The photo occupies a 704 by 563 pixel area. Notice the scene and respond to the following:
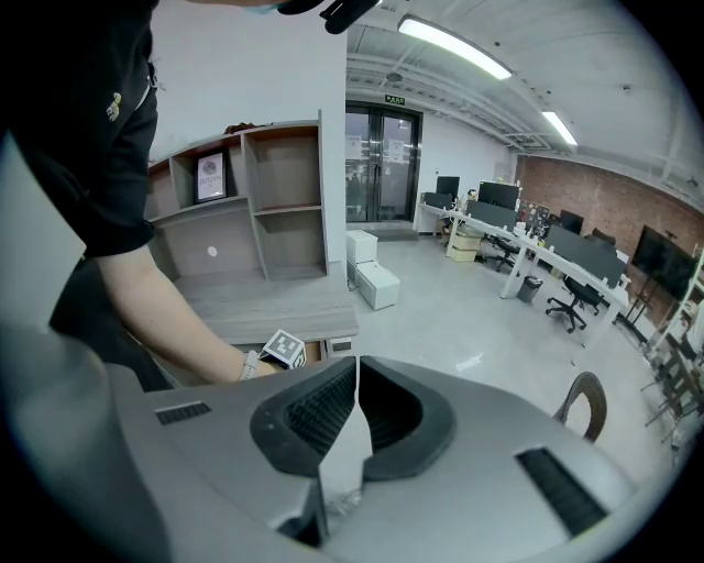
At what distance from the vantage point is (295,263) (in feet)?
2.528

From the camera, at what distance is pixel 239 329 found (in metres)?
0.425

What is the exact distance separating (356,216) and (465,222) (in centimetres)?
210.2

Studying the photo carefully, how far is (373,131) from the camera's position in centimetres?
260.3

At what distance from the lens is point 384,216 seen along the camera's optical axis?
3538 millimetres

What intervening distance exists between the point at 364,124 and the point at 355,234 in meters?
2.508

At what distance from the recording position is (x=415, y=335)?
132.1 centimetres

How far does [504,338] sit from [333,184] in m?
1.877

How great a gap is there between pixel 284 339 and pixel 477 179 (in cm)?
505.7

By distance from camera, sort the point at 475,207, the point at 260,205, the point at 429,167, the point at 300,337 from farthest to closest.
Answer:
1. the point at 429,167
2. the point at 475,207
3. the point at 260,205
4. the point at 300,337

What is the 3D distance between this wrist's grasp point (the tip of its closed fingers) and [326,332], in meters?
0.348

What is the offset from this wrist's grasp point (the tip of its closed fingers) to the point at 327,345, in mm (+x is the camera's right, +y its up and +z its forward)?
(-79, -164, 394)

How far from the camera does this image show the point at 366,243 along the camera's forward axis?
1749 mm

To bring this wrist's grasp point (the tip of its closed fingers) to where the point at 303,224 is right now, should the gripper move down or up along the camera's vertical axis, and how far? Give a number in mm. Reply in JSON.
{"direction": "up", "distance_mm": 283}

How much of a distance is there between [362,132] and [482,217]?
261.5 centimetres

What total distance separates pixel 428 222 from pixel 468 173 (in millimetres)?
1639

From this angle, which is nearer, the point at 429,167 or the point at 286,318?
the point at 286,318

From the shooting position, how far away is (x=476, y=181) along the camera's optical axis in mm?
3267

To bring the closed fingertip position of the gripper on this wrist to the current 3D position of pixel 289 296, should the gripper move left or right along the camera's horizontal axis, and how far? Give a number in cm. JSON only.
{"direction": "left", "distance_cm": 22.3}

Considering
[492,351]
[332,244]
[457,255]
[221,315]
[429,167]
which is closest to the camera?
[221,315]

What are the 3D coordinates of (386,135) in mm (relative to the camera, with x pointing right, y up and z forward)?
(640, 2814, 2690)

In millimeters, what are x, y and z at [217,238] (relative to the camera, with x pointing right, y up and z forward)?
(-642, 184, 641)

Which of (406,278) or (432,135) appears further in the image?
(432,135)

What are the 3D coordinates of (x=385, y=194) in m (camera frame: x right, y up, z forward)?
(0.662, 1.773, 3.296)

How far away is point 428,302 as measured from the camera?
1.687 metres

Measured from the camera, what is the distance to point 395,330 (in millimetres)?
1377

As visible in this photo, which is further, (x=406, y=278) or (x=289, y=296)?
(x=406, y=278)
